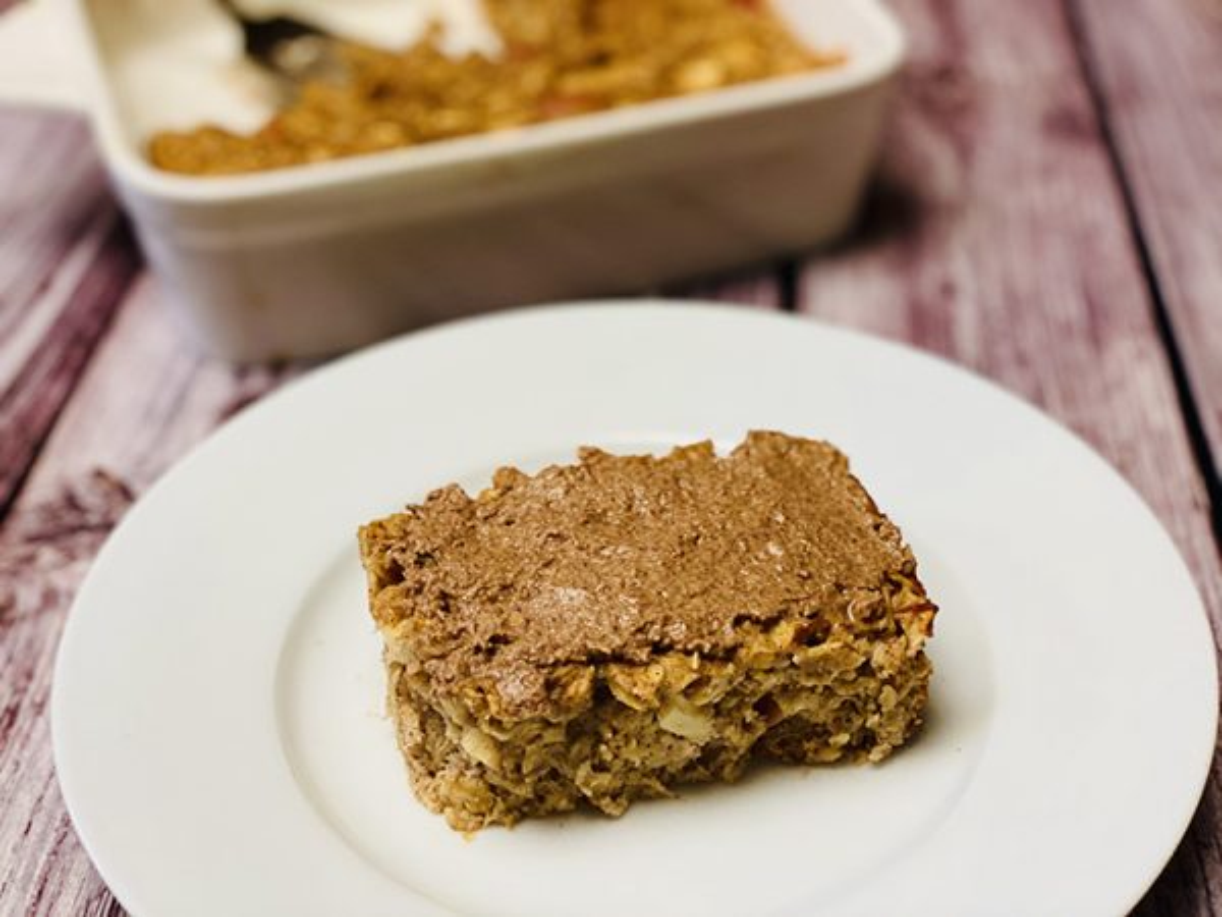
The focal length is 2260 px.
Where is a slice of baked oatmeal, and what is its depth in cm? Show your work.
Pixel: (642, 628)
Opposite edges: (385, 661), (923, 591)
Size in the image = √((923 − 385)² + (661 − 591)²) = 543 px
Real size ≈ 9.0 cm
Distance from the camera = focal length × real size ÷ size in the image = 2260 × 9.0 ÷ 543 = 37.5 cm
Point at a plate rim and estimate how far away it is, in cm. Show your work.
Pixel: (612, 306)
Opposite edges: (131, 510), (1157, 518)
Size in the image = √((1157 − 131)² + (518 − 510)²) = 1026 px
Real size ≈ 20.2 cm
Distance from the camera = focal length × real size ÷ size in the image = 2260 × 20.2 ÷ 1026 = 44.5 cm
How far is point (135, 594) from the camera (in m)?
0.401
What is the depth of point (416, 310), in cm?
49.8
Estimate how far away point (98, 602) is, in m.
0.397
